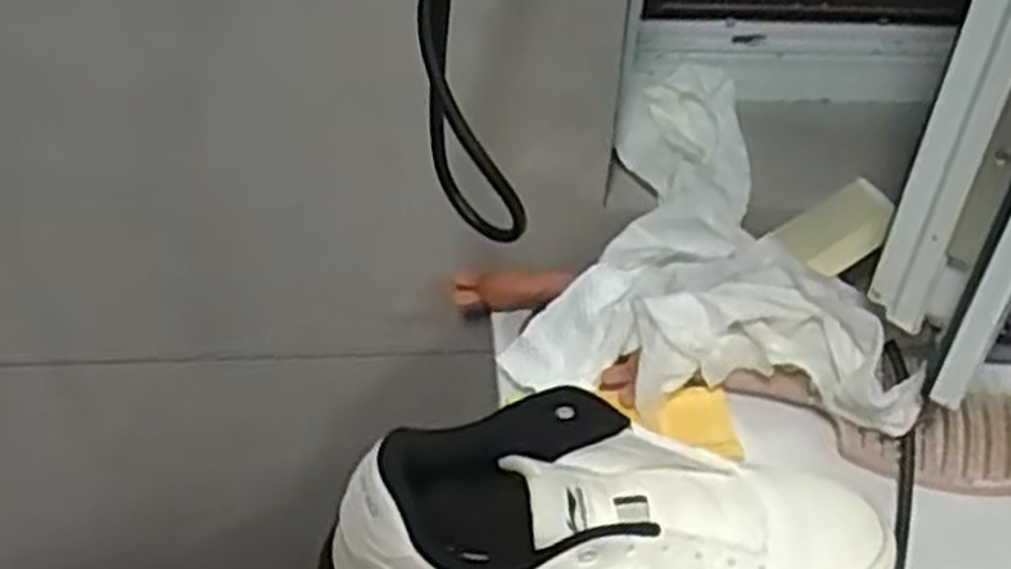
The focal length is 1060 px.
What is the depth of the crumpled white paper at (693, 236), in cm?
67.3
